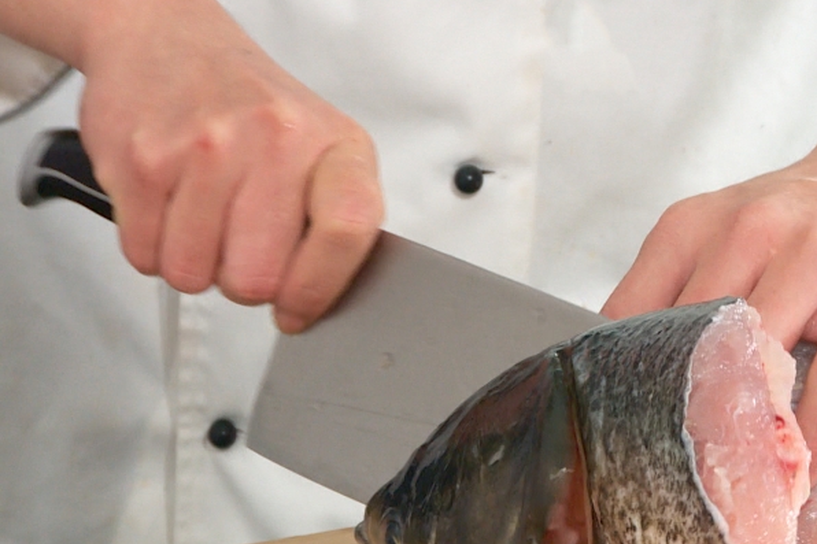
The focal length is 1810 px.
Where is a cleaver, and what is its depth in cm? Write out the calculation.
Location: (365, 343)
Edge pixels: (19, 195), (480, 384)
Size in pixels = sqrt((480 - 19)^2 + (384 - 195)^2) = 498 px
True size ≈ 24.8 cm
Distance from the camera = focal length * true size / size in pixels = 1810 * 24.8 / 498 = 90.1 cm
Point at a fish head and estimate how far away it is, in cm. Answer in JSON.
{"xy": [477, 500], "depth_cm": 79.0}
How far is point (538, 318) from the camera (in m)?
0.889
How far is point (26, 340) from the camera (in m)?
1.122
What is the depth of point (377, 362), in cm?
90.4
